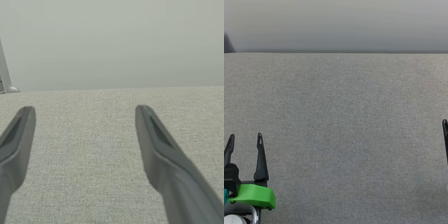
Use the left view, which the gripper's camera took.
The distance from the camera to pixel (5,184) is 7.2cm.
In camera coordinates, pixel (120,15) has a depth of 60.3cm.
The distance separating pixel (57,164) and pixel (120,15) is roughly 43.6cm.
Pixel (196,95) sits 42.8cm from the camera.
